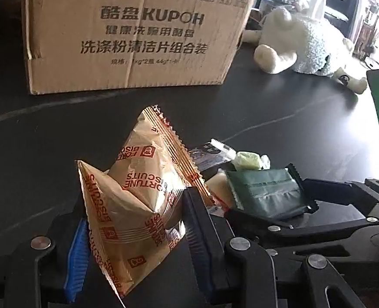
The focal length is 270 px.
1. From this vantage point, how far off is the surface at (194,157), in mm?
211 millimetres
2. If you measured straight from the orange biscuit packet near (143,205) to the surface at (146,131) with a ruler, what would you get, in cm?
4.3 centimetres
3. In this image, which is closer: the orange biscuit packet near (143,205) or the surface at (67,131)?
the orange biscuit packet near (143,205)
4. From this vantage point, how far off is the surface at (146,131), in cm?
12.9 centimetres
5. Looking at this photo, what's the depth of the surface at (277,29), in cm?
43.6 centimetres
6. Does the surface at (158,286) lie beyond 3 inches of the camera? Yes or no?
yes
